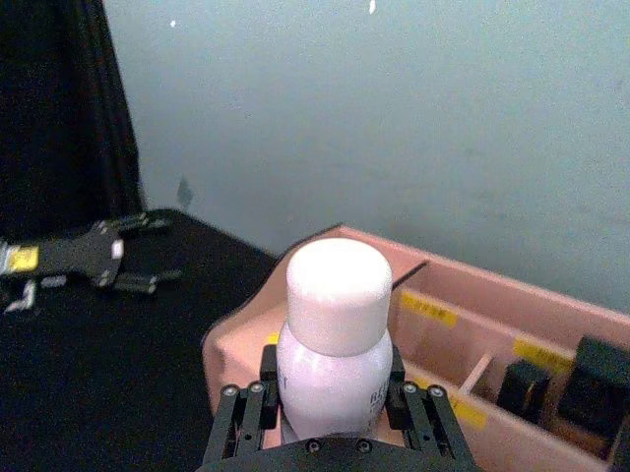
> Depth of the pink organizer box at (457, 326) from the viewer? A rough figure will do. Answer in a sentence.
The pink organizer box at (457, 326) sits 0.30 m from the camera.
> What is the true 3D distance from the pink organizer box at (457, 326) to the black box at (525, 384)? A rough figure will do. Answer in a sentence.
The 3D distance between the pink organizer box at (457, 326) and the black box at (525, 384) comes to 0.07 m.
